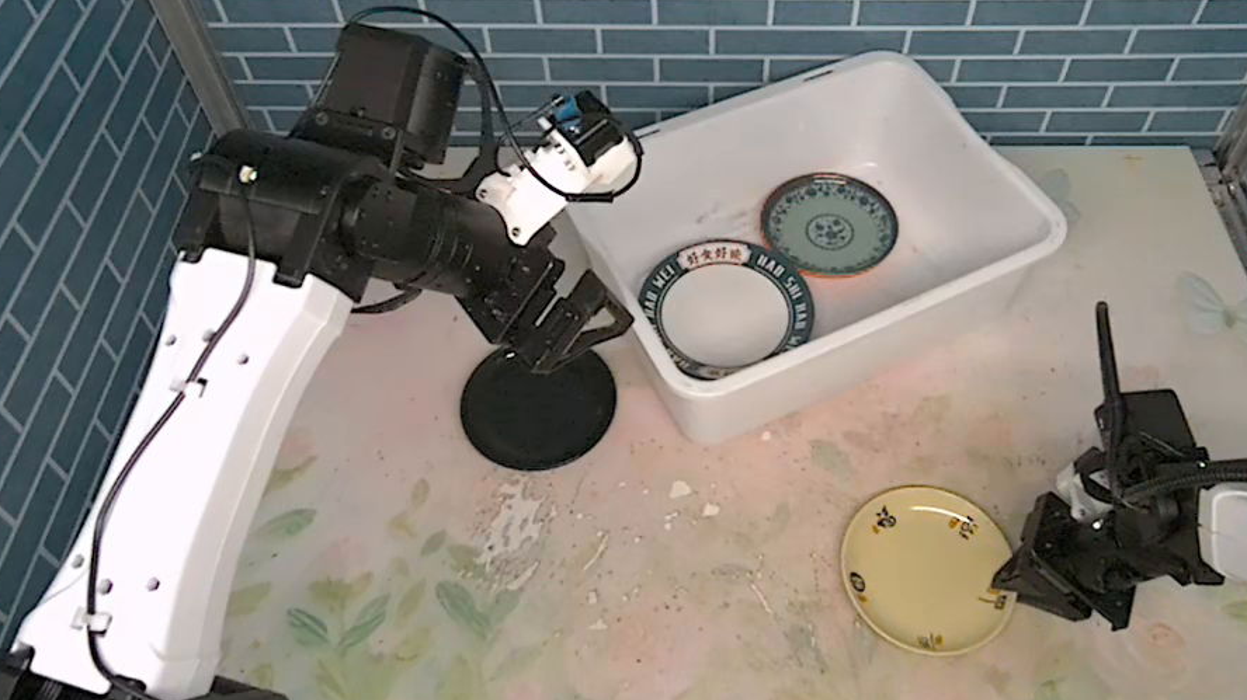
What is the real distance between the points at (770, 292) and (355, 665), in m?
0.521
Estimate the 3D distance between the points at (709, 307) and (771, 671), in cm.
36.2
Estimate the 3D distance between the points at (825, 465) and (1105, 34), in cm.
57.8
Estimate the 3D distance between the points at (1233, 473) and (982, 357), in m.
0.395
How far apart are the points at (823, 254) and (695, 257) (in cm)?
14.2
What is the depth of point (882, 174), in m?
1.214
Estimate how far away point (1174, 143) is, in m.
1.249
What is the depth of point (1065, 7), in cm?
111.2
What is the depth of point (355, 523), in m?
0.940
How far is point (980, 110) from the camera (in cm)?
121.8
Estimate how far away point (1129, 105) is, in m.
1.222
